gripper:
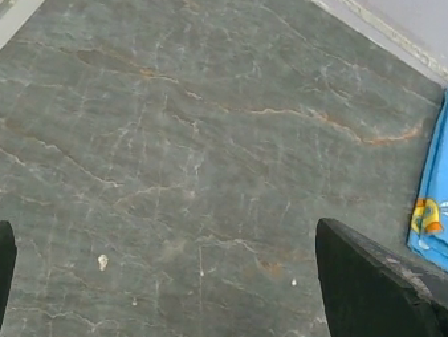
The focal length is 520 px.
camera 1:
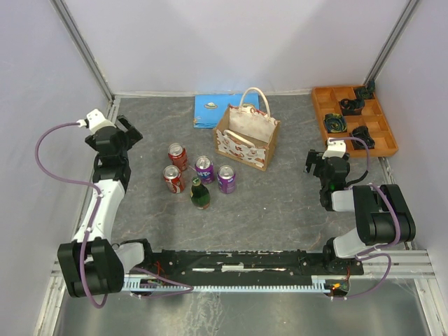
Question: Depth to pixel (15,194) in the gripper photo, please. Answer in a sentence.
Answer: Its depth is about 34.0 centimetres.

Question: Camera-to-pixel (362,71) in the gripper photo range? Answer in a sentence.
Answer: Its depth is about 50.3 centimetres.

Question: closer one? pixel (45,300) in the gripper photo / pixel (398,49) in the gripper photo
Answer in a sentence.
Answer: It's pixel (45,300) in the gripper photo.

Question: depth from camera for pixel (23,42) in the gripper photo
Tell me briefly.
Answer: 38.4 centimetres, roughly.

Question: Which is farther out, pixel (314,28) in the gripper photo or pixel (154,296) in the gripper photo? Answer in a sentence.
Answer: The farther one is pixel (314,28) in the gripper photo.

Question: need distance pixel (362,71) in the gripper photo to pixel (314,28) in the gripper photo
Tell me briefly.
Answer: Close to 6.0 centimetres.

